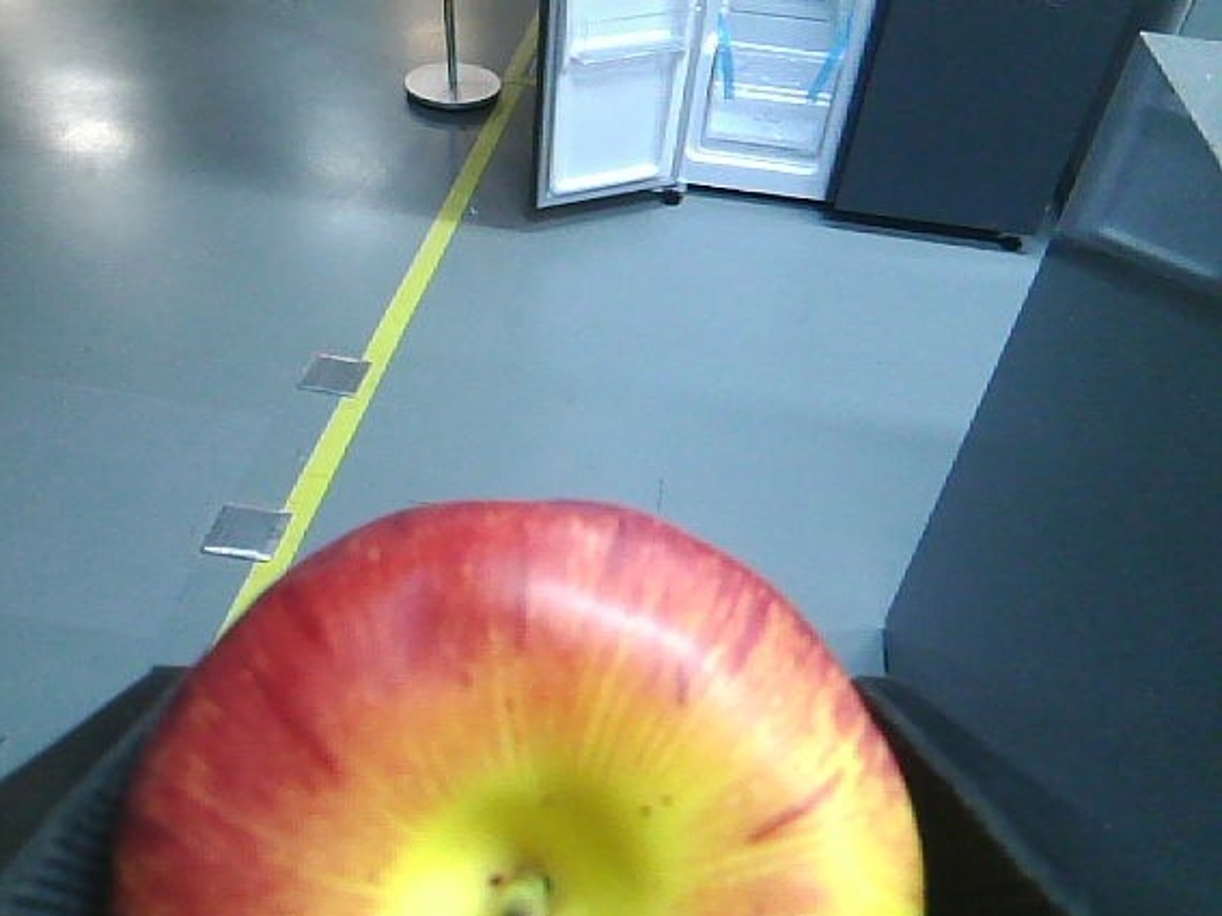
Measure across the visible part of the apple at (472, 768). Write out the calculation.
Real size ~ 6.7 cm
Edges: (136, 768), (897, 768)
Size in pixels = 897 - 136 = 761 px
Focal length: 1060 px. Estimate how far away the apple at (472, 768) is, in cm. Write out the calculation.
Depth = focal length * real size / size in pixels = 1060 * 6.7 / 761 = 9.3 cm
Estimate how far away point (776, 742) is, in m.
0.09
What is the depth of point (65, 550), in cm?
171.7
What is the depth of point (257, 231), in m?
2.46
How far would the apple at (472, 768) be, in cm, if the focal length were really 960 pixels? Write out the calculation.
Depth = focal length * real size / size in pixels = 960 * 6.7 / 761 = 8.5 cm
